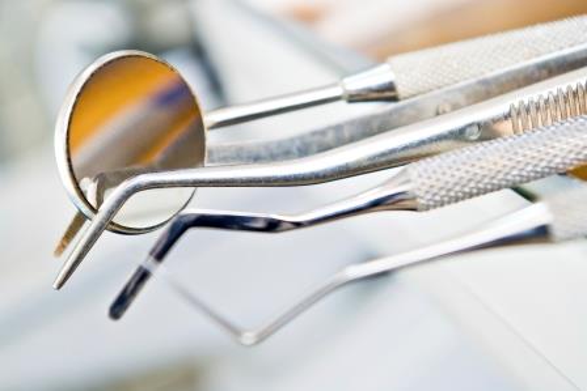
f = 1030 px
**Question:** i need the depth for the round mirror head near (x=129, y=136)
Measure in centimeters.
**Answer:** 13.2

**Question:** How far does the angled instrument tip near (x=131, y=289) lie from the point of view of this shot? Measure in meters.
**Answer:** 0.129

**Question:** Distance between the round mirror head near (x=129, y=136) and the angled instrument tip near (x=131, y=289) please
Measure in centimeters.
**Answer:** 2.0

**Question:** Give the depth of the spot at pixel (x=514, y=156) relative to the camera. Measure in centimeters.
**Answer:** 10.9

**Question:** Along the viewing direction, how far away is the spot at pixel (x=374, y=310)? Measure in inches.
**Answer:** 6.2

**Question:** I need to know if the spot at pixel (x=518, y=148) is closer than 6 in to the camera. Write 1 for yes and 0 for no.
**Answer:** 1

